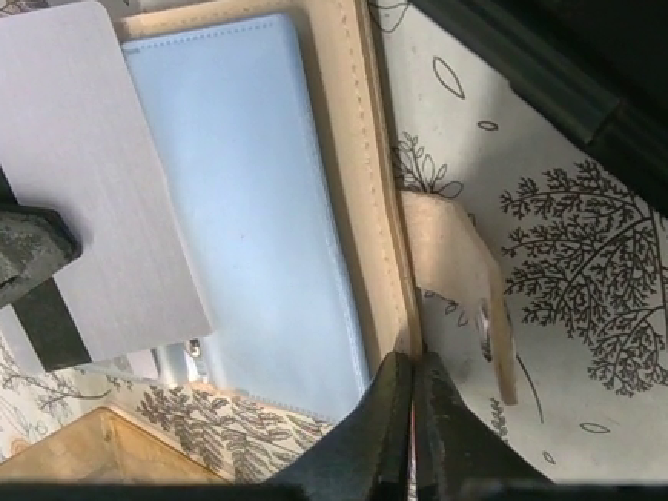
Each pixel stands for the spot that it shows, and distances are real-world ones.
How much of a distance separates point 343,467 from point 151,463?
0.18 meters

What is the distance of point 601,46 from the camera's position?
0.05 metres

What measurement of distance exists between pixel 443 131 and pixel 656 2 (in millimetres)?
76

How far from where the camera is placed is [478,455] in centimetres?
8.4

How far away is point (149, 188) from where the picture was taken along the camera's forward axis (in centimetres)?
16.6

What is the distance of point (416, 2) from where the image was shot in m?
0.06

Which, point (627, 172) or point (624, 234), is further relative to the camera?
point (624, 234)

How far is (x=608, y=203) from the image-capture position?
0.364 feet

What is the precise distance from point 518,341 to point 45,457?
186 mm

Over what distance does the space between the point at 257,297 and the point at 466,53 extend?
0.250ft

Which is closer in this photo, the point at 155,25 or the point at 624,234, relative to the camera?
the point at 624,234

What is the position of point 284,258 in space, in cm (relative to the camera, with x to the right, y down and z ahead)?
(-1.0, 0.2, 15.1)

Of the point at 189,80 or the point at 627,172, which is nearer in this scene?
the point at 627,172

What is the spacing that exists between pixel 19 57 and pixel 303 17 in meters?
0.07

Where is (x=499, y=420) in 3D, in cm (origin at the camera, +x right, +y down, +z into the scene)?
(3.7, 3.8, 14.4)

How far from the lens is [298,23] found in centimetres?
13.0

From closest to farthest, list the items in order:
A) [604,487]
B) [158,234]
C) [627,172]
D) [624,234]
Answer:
[604,487], [627,172], [624,234], [158,234]

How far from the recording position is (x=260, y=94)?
0.14 m

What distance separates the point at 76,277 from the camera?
7.02 inches

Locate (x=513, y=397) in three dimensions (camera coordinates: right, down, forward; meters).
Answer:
(0.038, 0.031, 0.137)

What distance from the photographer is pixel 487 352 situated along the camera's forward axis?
0.14 m

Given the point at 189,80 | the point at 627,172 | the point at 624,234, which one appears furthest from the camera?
the point at 189,80

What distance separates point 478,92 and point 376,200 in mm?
29
